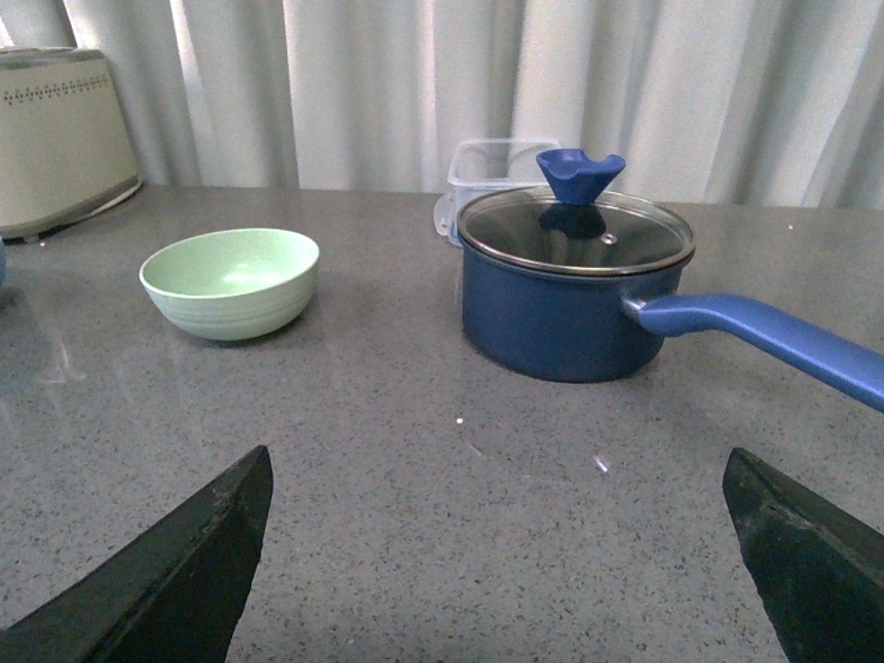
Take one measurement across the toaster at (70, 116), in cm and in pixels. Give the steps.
True span ≈ 21.3 cm
Endpoints: (70, 49), (70, 223)
Span in pixels = 223 - 49 = 174 px
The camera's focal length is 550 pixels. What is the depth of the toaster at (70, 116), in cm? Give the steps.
Distance from the camera = focal length · true span / span in pixels = 550 · 21.3 / 174 = 67.3 cm
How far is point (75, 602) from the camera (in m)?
0.063
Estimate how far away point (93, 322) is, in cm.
45.9
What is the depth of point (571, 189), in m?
0.380
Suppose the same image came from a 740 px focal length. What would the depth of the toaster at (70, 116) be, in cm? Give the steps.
Distance from the camera = focal length · true span / span in pixels = 740 · 21.3 / 174 = 90.6 cm
